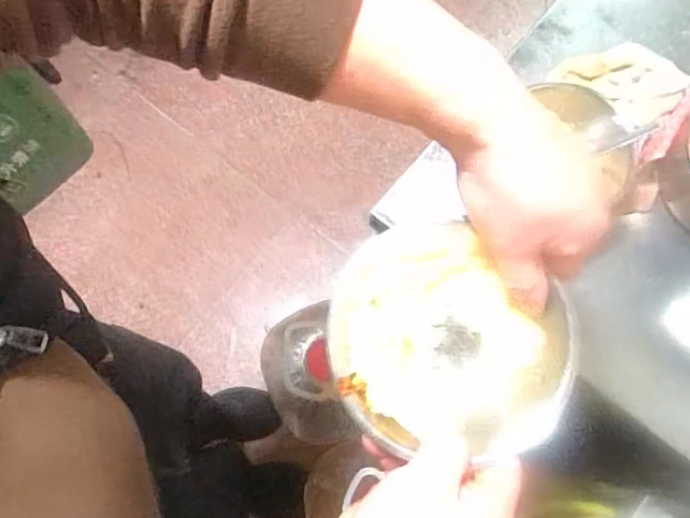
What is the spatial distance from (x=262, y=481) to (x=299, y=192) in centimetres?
74.6

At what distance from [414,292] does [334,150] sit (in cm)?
121.7

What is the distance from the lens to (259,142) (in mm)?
1491

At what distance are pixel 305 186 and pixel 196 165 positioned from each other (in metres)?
0.290

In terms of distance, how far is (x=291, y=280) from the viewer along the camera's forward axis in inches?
57.16

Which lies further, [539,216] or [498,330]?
[498,330]

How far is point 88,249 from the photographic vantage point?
148.1 centimetres

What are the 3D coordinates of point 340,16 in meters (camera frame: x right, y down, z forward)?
(-0.002, -0.108, 0.254)

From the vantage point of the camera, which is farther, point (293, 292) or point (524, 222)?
point (293, 292)

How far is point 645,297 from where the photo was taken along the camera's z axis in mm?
614

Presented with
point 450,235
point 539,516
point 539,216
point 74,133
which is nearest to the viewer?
point 539,216

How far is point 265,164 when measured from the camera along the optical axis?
4.911ft

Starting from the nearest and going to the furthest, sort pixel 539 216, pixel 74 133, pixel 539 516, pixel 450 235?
pixel 539 216 < pixel 450 235 < pixel 539 516 < pixel 74 133

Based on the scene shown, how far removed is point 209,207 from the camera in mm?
1481

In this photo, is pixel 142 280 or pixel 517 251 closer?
pixel 517 251

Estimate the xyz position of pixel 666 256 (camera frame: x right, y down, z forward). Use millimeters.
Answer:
(338, -2, 598)

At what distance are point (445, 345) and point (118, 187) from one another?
1332mm

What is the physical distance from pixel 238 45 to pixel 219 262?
1.236 metres

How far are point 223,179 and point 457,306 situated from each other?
119.2cm

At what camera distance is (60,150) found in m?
1.455

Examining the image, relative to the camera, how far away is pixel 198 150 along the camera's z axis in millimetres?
1502

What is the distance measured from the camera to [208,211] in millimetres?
1481

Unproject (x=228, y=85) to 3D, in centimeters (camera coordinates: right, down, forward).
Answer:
(-30.6, -45.6, 149.4)
